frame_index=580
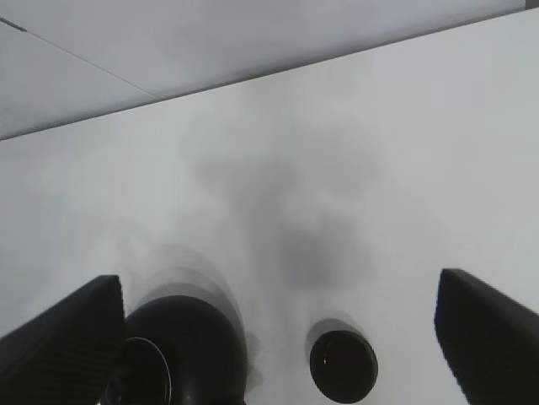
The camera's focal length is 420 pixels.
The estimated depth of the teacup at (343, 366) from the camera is thirty-three centimetres.
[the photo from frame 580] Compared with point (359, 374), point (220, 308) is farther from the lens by eight centimetres.
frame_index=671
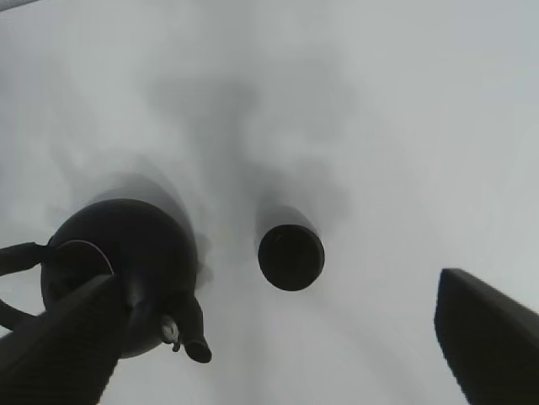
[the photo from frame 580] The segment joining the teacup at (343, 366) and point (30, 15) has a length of thirty-eight centimetres.
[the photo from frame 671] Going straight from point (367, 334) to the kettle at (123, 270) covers nineteen centimetres.
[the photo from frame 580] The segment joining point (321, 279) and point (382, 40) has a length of twenty-four centimetres.
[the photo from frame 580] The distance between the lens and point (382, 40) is forty-one centimetres.
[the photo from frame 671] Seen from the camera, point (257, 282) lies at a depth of thirty-six centimetres.
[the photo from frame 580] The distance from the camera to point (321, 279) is thirty-seven centimetres.
